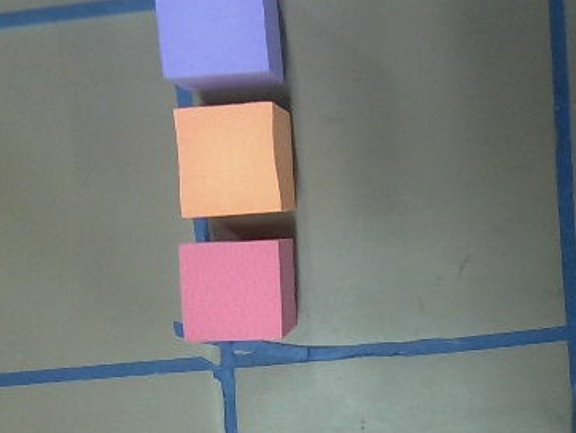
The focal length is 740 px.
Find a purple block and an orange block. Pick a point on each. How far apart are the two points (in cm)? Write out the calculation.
Purple block: at (218, 15), depth: about 41.8 cm
Orange block: at (236, 158), depth: about 43.5 cm
Difference in the image plane: about 7.7 cm
Depth difference = 43.5 - 41.8 = 1.7 cm
Total distance = sqrt(difference in the image plane^2 + depth difference^2) = sqrt(7.7^2 + 1.7^2) = 7.9 cm
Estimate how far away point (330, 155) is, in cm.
48.3
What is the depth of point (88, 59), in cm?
48.3
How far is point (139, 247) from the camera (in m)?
0.502
